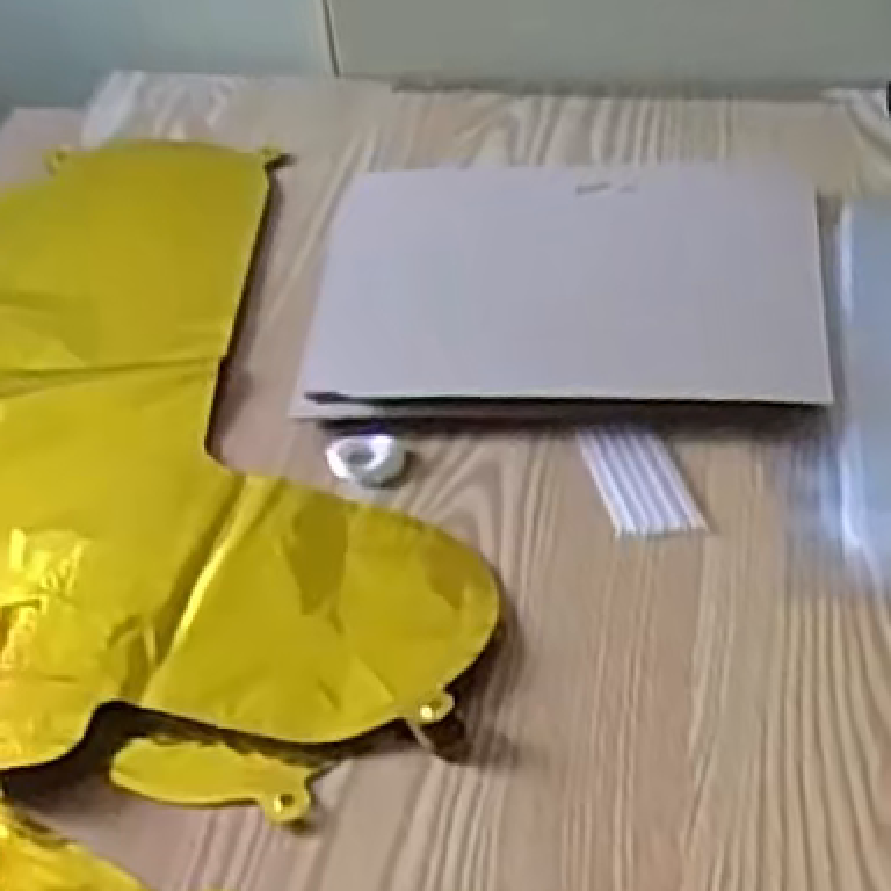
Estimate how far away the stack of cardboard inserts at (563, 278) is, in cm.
67.6
